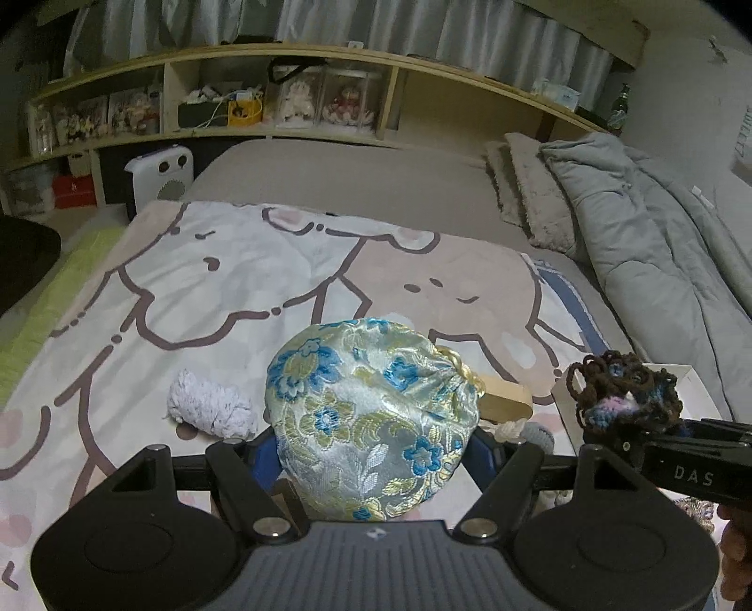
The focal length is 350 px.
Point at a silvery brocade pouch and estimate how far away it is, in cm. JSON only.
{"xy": [374, 410], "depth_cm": 11.6}
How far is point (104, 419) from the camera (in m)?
0.234
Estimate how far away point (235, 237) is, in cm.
47.0
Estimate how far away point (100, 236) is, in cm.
61.7
